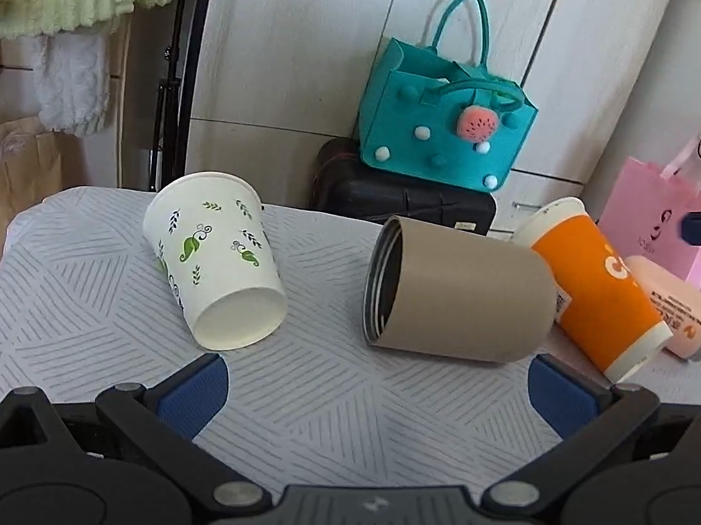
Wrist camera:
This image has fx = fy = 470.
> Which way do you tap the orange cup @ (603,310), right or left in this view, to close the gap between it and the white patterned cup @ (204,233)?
Left
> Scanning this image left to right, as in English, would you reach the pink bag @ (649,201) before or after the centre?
After
